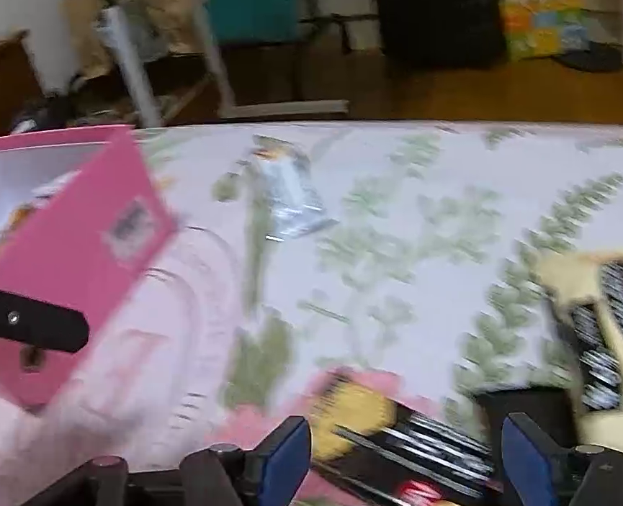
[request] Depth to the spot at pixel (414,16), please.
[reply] 57.8 inches.
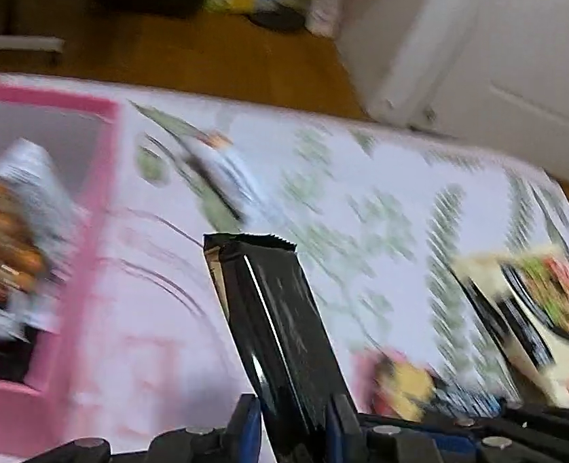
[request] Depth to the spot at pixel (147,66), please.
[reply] 51.8 inches.
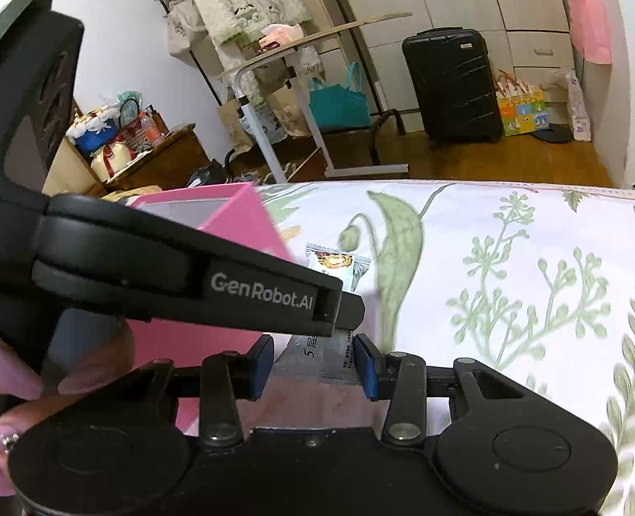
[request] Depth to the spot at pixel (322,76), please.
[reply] 62.3 inches.
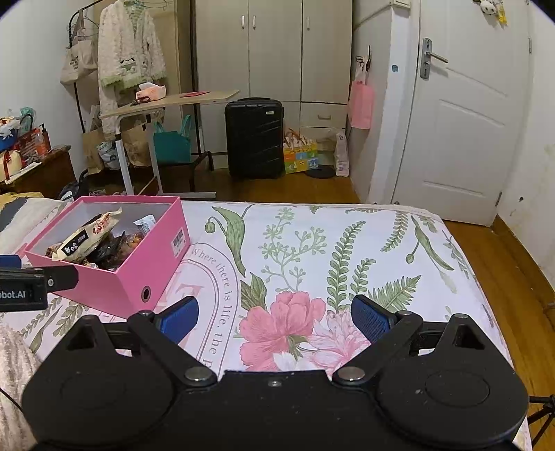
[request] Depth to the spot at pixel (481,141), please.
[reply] 41.2 inches.
